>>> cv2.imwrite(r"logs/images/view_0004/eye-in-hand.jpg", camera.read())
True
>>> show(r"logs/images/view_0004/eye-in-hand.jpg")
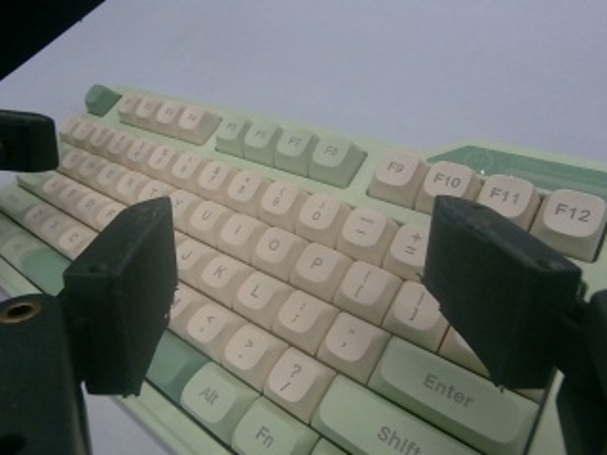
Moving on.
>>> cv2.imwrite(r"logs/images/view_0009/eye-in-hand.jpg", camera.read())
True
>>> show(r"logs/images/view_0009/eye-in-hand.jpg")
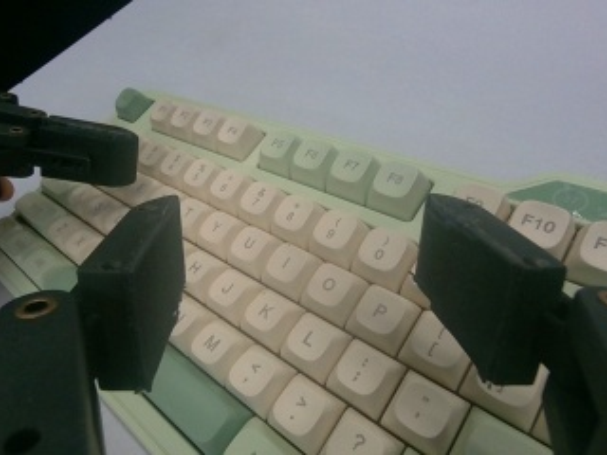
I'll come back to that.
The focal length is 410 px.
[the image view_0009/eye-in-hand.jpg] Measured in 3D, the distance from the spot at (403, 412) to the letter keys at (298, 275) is 5 cm.
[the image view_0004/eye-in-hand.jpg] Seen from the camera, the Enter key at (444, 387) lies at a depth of 12 cm.
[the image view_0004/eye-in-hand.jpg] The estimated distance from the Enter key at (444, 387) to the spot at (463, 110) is 16 cm.
